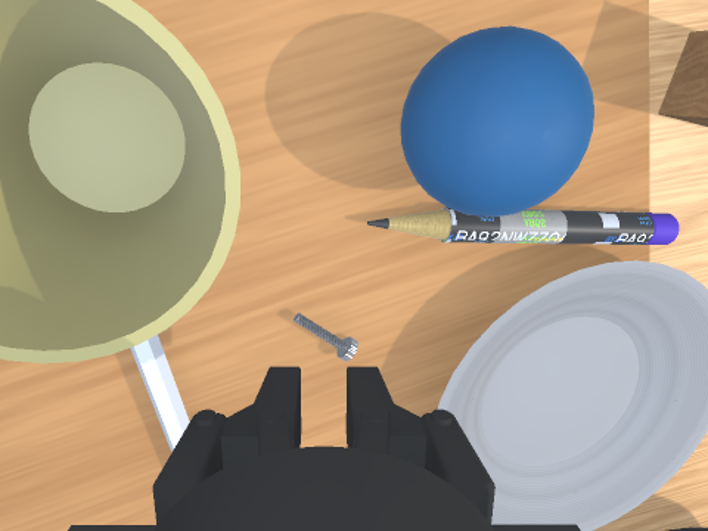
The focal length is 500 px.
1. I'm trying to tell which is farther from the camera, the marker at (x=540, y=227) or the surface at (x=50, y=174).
the marker at (x=540, y=227)
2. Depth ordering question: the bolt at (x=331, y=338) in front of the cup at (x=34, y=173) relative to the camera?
no
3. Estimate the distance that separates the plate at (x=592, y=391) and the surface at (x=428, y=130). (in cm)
17.2 cm
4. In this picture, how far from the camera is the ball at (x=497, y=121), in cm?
13.2 cm
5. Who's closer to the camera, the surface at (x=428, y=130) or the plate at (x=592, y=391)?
the surface at (x=428, y=130)
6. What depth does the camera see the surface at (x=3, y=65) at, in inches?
4.6 in
